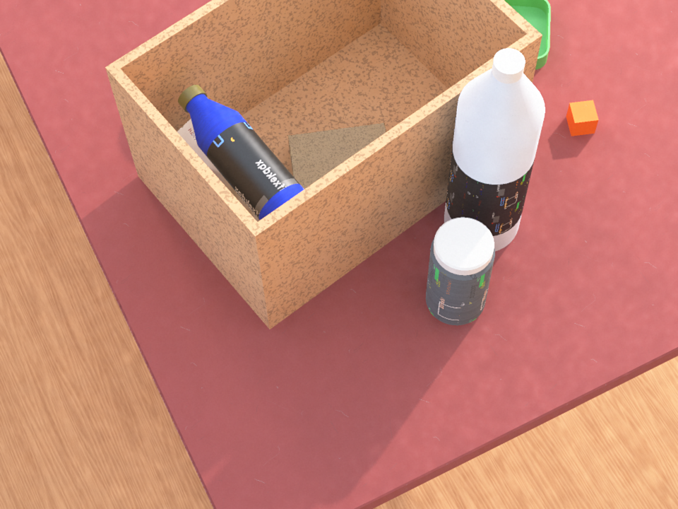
The cube at <582, 118> vs the jar at <460, 271>: is the first one nearer the camera? Return a boolean.

false

How far away from the viewer does the bottle at <239, 153> sit, in m?

1.33 meters

closer to camera: point <534, 507> or point <205, 225>?

point <205, 225>

Of point <492, 165> and point <191, 9>, which one is farther from the camera?

point <191, 9>

what depth is point <518, 235> at
Give it in m.

1.47 meters

I need to know if point <265, 507> is closer than 2 meters to the camera. Return a boolean.

true

In this picture, how far from the camera is point <593, 302>, in m?

1.43 meters

